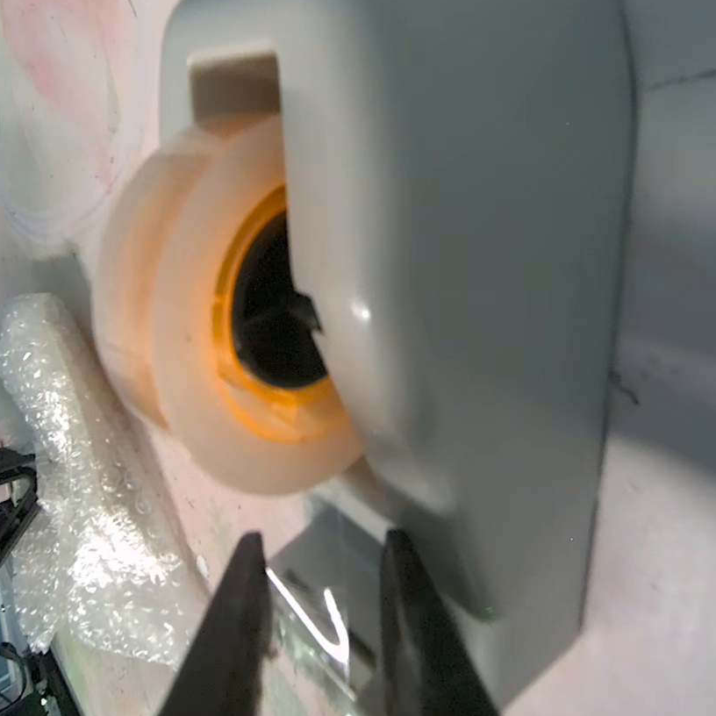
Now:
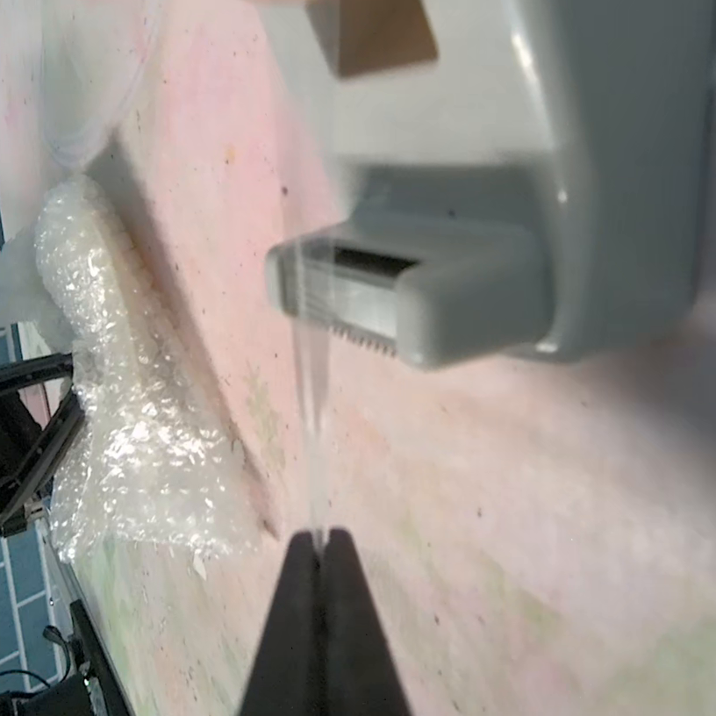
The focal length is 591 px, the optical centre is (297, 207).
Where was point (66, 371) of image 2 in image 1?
[25, 475]
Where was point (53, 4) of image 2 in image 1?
[10, 83]
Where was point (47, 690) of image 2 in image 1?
[4, 710]
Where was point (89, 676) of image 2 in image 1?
[46, 696]
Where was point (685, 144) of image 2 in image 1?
[573, 557]
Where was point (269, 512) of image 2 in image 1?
hidden
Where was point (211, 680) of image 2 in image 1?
out of view
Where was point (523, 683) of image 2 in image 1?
out of view
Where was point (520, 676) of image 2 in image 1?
out of view
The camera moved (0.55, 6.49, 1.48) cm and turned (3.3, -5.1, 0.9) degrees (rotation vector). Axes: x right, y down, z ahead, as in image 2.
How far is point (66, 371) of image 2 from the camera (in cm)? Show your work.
Match in image 1: (25, 475)
Lens distortion: small, but non-square pixels can throw off triangulation
Depth by eye ~ 28.0 cm
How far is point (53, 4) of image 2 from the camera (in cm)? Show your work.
Match in image 1: (10, 83)
Lens distortion: small, but non-square pixels can throw off triangulation
Depth by eye ~ 33.9 cm
